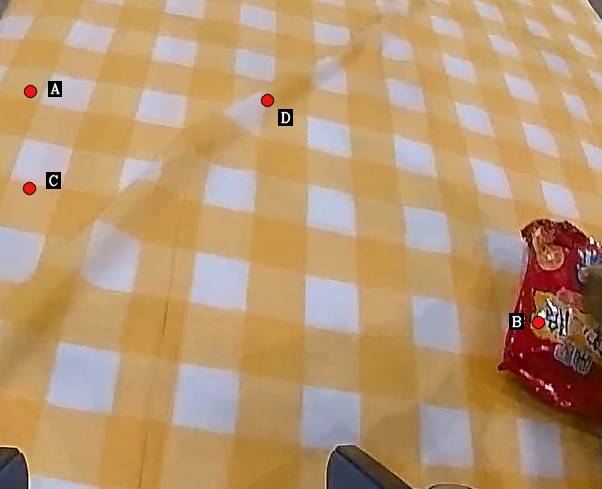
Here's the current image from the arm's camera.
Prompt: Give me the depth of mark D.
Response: 0.415 m

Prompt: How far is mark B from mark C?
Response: 0.266 m

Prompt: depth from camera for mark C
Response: 0.325 m

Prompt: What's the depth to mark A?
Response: 0.371 m

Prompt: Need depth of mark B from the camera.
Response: 0.331 m

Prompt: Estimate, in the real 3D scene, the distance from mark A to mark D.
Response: 0.143 m

